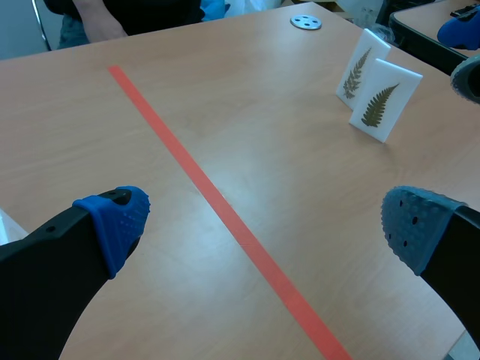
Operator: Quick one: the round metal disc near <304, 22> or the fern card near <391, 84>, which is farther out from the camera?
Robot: The round metal disc
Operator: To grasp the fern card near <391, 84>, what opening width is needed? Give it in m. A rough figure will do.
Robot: Approx. 0.06m
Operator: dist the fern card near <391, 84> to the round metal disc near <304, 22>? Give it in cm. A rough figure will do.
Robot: Approx. 35cm
